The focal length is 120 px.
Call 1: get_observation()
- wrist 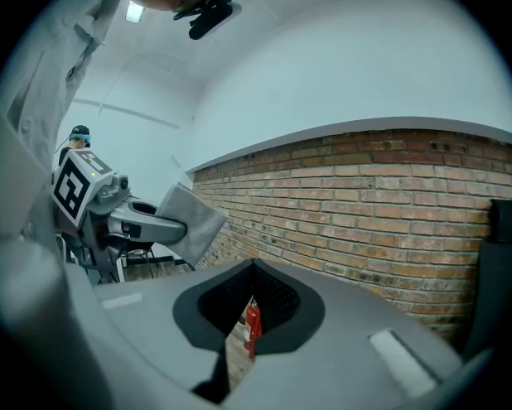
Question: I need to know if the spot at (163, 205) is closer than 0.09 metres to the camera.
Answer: No.

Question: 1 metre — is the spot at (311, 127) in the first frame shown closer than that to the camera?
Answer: Yes.

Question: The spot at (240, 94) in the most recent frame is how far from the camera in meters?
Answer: 0.909 metres.

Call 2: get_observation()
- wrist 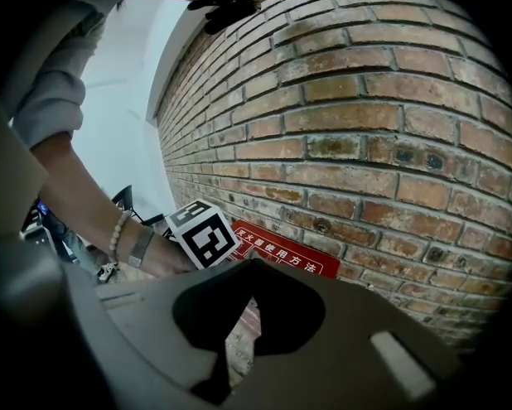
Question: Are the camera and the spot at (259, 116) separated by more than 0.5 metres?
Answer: No.

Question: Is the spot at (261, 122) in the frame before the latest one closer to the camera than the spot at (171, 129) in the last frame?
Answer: Yes.

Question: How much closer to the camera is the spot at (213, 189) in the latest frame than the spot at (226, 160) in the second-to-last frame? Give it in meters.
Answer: 0.494 metres.

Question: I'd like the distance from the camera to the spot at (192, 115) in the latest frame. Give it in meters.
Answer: 0.520 metres.

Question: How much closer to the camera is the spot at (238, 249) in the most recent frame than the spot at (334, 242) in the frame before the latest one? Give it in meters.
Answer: 0.182 metres.

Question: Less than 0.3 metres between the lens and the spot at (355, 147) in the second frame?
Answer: Yes.

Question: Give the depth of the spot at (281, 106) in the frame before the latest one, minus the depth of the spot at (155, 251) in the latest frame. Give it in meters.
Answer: 0.476 metres.

